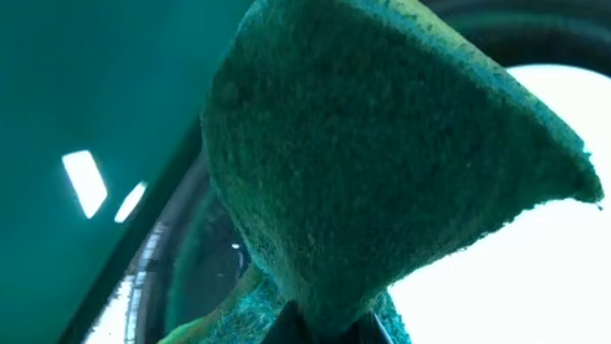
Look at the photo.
What's the depth to the green sponge near x=366, y=144? 8.0 centimetres
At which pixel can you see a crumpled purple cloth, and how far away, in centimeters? This image doesn't seem to have a crumpled purple cloth in it.
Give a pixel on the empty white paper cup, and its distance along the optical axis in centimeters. No empty white paper cup in view, so I can't say.
